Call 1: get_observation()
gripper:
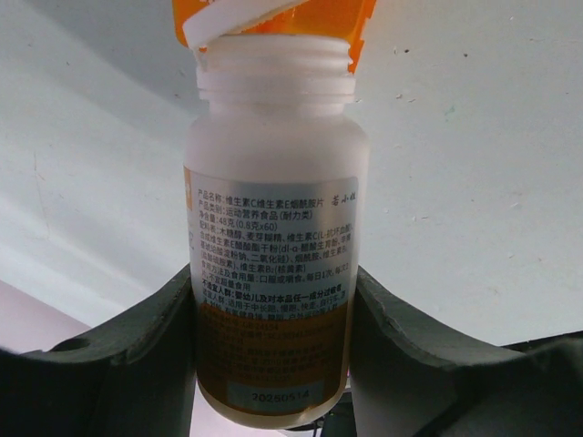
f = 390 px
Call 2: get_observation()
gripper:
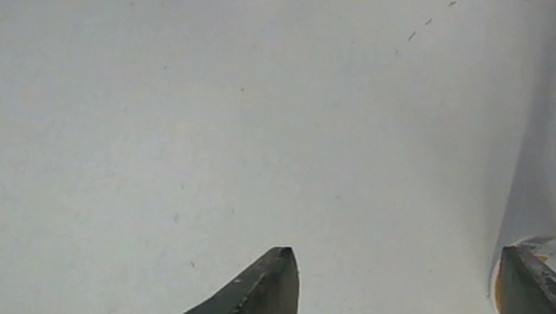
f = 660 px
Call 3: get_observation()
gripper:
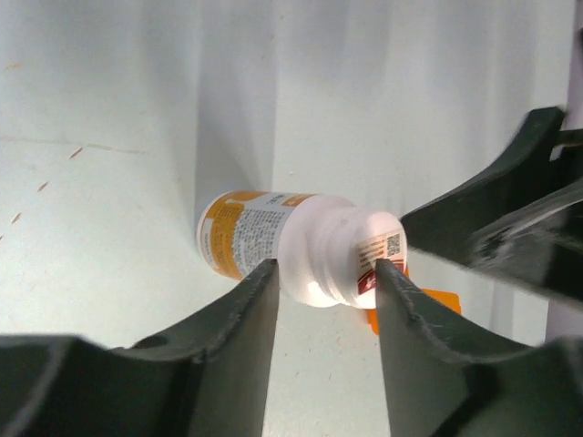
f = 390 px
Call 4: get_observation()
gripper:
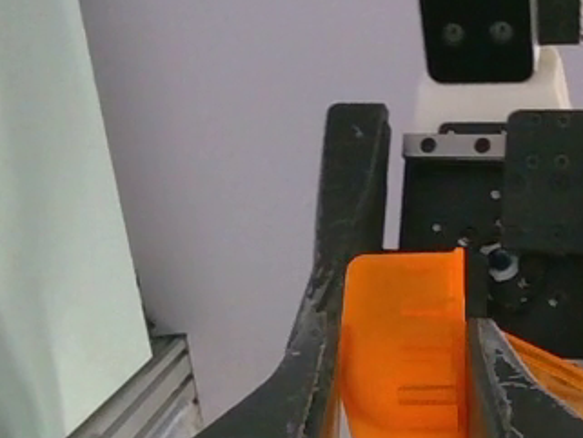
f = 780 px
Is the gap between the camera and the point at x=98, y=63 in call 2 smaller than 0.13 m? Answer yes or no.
no
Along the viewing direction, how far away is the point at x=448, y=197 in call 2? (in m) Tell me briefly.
Estimated at 0.290 m.
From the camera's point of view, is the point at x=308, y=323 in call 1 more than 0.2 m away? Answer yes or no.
no
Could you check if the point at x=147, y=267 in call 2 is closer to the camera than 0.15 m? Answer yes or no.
no
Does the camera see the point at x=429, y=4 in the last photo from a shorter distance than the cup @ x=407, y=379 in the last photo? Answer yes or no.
no
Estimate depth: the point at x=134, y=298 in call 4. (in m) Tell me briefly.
Somewhere near 0.804 m.
